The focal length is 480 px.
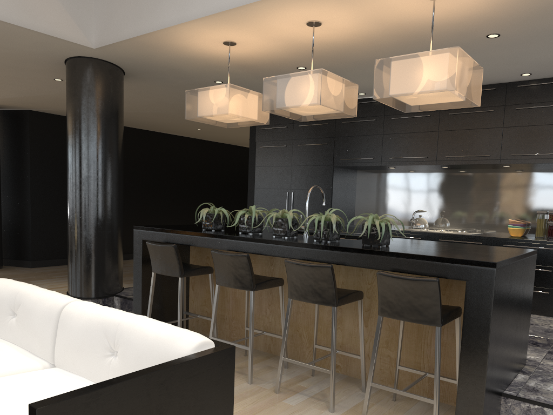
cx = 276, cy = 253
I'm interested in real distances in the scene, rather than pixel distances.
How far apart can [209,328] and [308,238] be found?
162 cm

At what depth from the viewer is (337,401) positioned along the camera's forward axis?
128 inches

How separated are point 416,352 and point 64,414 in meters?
2.59

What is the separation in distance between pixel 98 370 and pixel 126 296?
3.26m

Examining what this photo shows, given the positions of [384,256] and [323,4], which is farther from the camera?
[323,4]

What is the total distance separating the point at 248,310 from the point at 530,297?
2.28m

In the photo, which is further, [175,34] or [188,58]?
[188,58]

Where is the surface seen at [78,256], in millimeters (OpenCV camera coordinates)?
(-2132, 40, 5121)

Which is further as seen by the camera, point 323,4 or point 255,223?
point 255,223

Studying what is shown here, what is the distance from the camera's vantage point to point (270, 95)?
3.70 meters

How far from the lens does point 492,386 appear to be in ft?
8.82

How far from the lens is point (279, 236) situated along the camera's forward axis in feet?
12.1

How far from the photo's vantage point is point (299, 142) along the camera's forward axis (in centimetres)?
692

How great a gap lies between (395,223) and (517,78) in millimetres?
3108

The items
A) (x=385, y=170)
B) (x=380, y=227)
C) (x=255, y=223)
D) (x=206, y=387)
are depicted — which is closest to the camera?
(x=206, y=387)

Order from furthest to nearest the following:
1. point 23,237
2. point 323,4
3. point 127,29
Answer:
1. point 23,237
2. point 127,29
3. point 323,4

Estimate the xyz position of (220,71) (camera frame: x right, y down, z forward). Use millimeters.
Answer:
(-619, -1997, 5230)

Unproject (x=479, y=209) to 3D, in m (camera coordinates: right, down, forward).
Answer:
(2.61, -0.56, 6.12)

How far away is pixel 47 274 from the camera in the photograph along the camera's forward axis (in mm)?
7816

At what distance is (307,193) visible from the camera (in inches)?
272

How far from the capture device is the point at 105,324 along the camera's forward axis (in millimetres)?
2168

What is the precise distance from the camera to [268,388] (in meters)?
3.43

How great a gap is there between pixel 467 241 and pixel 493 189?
952mm
